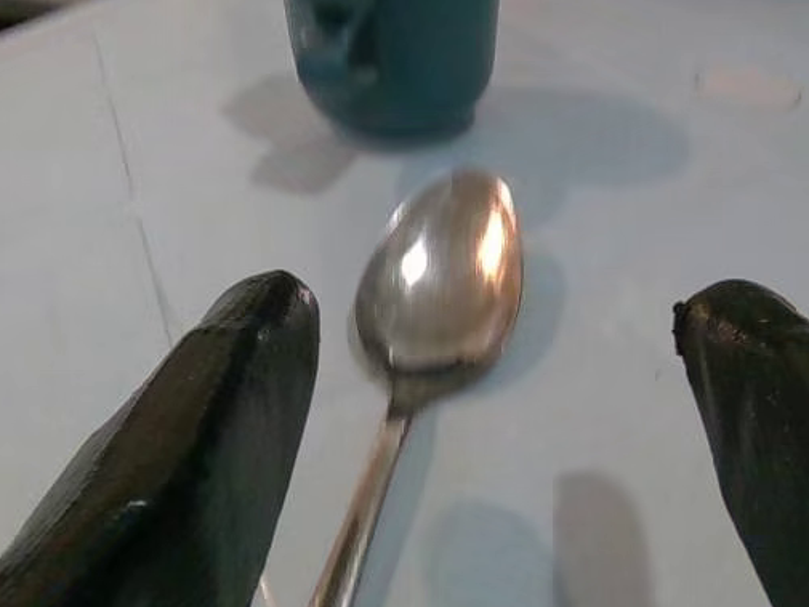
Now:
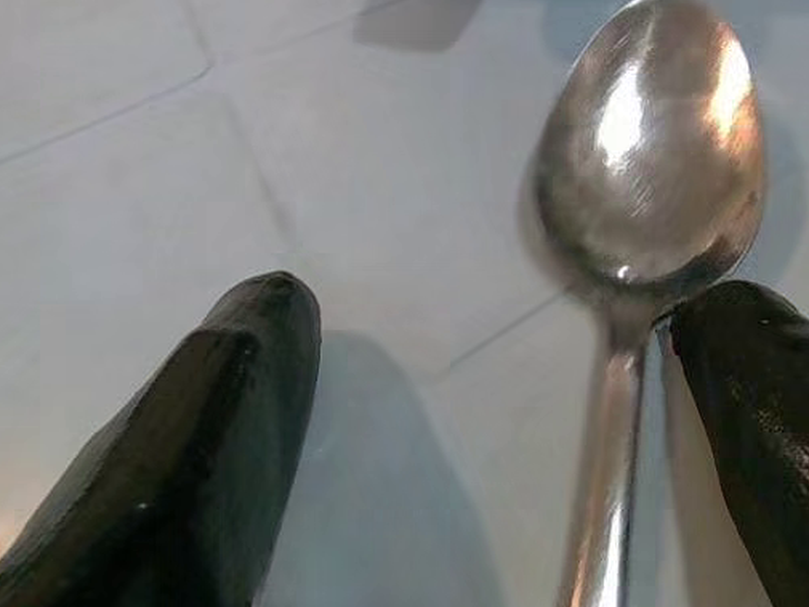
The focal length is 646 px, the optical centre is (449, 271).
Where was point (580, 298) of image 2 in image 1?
[377, 384]
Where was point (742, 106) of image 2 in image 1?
[505, 251]
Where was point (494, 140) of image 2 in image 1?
[343, 265]
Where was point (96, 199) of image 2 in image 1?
[19, 295]
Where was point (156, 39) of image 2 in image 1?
[90, 170]
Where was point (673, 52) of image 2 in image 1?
[462, 211]
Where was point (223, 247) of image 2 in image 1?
[116, 337]
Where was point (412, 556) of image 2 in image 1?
hidden
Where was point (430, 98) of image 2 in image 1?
[300, 231]
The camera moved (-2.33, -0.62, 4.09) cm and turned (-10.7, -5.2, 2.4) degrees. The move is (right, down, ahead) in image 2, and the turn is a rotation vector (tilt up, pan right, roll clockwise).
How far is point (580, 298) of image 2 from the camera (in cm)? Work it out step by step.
Same point in image 1: (377, 384)
Lens distortion: small
With the camera's turn undone = (377, 384) rotated by (10.7, 5.2, -2.4) degrees = (439, 264)
Shift in x = 439 - 580 = -141 px
Pixels from centre = 439 - 449 = -10 px
Depth = (focal length * move right - pixels from centre * move ahead) / shift = (646 * (-2.33) - (-10) * 4.09) / (-141) = (-1505.18 - (-40.9)) / (-141) = -1464.28 / (-141) = 10.4 cm
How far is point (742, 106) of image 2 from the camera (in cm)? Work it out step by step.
Same point in image 1: (505, 251)
Lens distortion: small
With the camera's turn undone = (505, 251) rotated by (10.7, 5.2, -2.4) degrees = (563, 123)
Shift in x = 563 - 742 = -179 px
Pixels from centre = 563 - 449 = 114 px
Depth = (focal length * move right - pixels from centre * move ahead) / shift = (646 * (-2.33) - 114 * 4.09) / (-179) = (-1505.18 - 466.26) / (-179) = -1971.44 / (-179) = 11.0 cm
